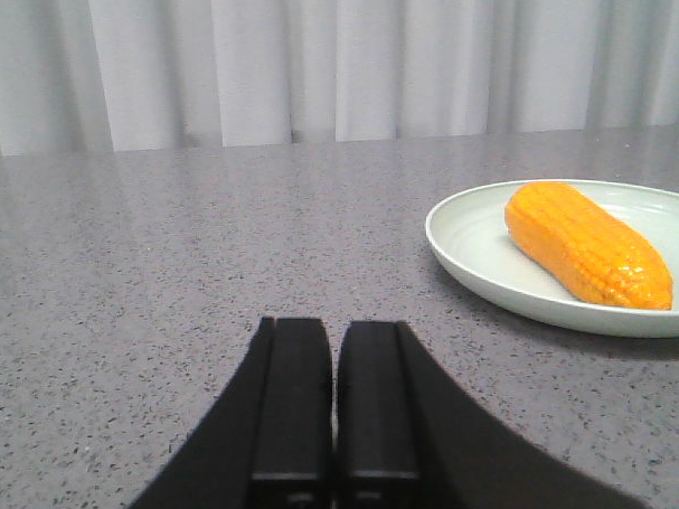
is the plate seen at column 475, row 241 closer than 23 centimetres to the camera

nope

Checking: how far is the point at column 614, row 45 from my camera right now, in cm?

about 67.3 centimetres

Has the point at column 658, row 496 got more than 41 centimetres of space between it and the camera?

nope

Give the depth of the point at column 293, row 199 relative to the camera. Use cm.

about 49.5 centimetres

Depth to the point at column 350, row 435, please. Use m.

about 0.083 metres

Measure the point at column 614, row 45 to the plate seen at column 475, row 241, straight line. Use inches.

about 18.1 inches

